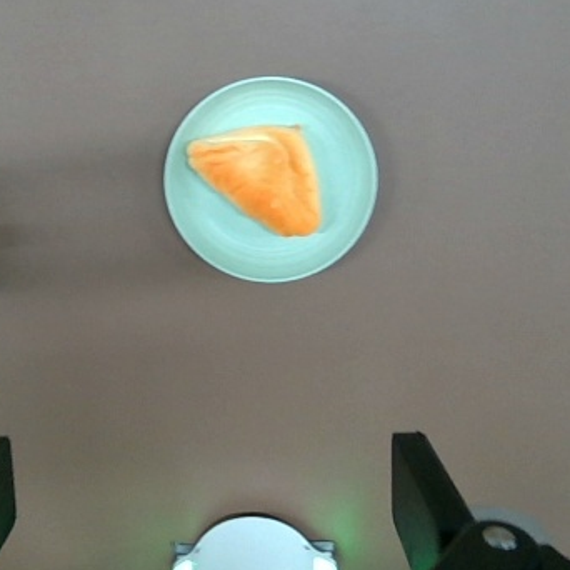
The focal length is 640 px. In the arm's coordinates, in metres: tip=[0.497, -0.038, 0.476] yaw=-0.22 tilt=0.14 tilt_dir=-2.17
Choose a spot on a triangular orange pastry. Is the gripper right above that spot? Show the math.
Triangular orange pastry: at (259, 165)
Spot straight below the gripper: (265, 140)
Offset right in the image ~ -0.006 m
Offset up in the image ~ -0.021 m
Image right, in the arm's axes = (cos(yaw), sin(yaw)) = (cos(-0.22), sin(-0.22)) = (0.976, -0.218)
Image up, in the arm's axes = (-sin(yaw), cos(yaw)) = (0.218, 0.976)
Move = offset right * image right + offset up * image up = -0.006 * (0.976, -0.218) + (-0.021) * (0.218, 0.976) = (-0.010, -0.019) m
New position = tip + move = (0.497, -0.038) + (-0.010, -0.019) = (0.487, -0.057) m
Distance to move = sqrt((-0.010)**2 + (-0.019)**2) = 0.021 m
Lined up (within 0.02 m)? 0.021 >= 0.02, so no
